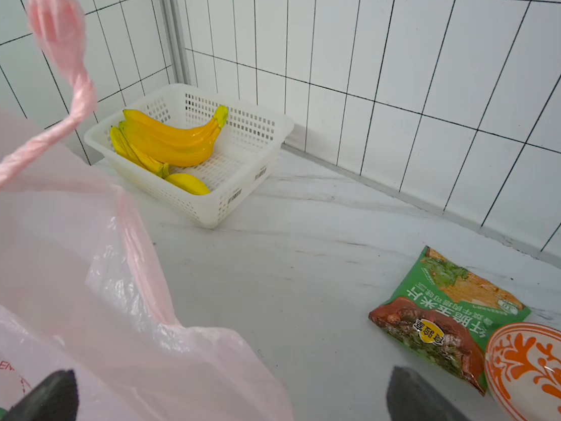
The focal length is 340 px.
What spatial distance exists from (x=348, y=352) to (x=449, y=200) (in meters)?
0.327

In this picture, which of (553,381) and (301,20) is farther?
(301,20)

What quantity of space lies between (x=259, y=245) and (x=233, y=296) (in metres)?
0.096

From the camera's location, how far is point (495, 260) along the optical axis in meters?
0.544

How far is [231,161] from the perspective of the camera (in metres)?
0.709

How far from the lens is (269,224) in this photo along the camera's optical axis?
23.12 inches

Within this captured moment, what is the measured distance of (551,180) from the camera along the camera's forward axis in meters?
0.524

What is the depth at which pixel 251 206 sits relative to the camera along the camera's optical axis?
618mm

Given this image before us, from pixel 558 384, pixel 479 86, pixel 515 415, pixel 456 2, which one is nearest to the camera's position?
pixel 515 415

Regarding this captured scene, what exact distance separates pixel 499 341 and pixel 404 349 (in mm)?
96

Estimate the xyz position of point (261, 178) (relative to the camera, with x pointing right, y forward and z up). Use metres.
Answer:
(-0.041, 0.632, 0.057)

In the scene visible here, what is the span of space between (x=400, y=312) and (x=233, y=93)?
1.926 feet

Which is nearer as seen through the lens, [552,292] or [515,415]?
[515,415]

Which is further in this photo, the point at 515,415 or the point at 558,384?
the point at 558,384

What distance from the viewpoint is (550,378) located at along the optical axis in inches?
16.35

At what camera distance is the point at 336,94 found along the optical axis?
64.7cm

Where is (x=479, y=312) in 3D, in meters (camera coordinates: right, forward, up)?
(0.230, 0.451, -0.112)

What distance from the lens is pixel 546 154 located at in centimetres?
51.1

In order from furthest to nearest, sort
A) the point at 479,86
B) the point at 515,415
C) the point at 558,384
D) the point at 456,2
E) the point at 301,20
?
the point at 301,20
the point at 479,86
the point at 456,2
the point at 558,384
the point at 515,415

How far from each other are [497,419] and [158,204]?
54.7cm

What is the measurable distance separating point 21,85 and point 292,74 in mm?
536

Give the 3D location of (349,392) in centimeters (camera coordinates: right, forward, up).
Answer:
(7.3, 41.0, -19.2)

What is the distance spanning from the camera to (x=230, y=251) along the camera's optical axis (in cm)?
54.4
